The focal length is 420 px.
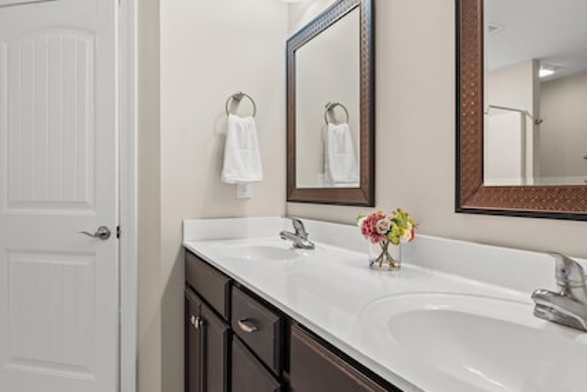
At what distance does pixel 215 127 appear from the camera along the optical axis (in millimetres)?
2037

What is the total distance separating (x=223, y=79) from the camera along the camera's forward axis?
205 cm

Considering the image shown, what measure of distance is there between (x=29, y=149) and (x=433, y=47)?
1809mm

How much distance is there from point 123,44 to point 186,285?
1.14 metres

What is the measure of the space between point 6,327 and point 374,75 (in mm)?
2041

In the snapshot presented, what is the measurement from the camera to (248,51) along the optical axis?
2.11 meters

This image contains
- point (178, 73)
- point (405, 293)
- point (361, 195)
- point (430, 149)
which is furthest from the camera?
point (178, 73)

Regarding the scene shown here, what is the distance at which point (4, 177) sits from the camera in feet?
6.40

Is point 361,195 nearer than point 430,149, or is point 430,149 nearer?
point 430,149

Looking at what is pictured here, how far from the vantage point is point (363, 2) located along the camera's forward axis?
1.59m

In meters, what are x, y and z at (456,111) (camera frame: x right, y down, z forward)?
(0.47, -0.24, 1.23)

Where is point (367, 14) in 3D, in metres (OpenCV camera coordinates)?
(0.27, -0.67, 1.56)

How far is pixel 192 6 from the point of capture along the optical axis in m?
1.96

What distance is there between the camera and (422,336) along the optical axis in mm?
907

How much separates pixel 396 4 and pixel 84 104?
141 centimetres

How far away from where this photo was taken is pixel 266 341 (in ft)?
3.42

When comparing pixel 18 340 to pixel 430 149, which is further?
pixel 18 340

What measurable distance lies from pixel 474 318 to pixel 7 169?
2.08 m

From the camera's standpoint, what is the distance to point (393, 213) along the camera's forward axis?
4.61ft

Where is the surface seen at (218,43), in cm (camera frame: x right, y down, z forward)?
(-37, -75, 203)

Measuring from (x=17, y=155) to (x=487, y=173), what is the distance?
2.00 metres

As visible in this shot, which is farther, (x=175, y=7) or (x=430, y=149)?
(x=175, y=7)

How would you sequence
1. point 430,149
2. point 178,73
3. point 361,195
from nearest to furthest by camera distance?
point 430,149, point 361,195, point 178,73
